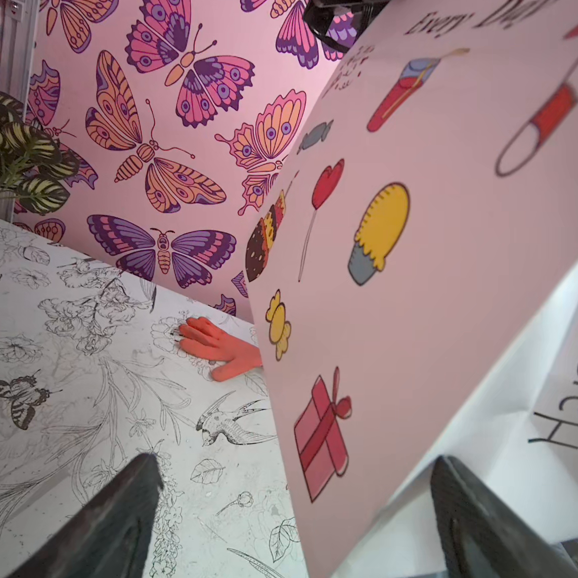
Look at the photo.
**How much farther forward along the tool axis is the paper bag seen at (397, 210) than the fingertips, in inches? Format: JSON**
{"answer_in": 1.5}

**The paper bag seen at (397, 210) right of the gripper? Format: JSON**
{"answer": true}

